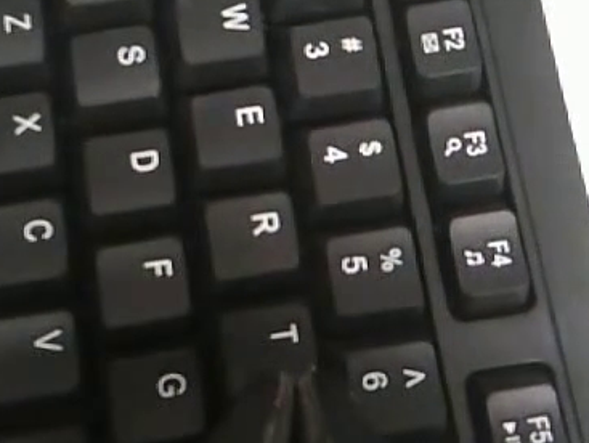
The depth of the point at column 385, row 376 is 5 in.
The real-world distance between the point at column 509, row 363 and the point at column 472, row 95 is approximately 2 in.
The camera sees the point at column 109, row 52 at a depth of 6 in.
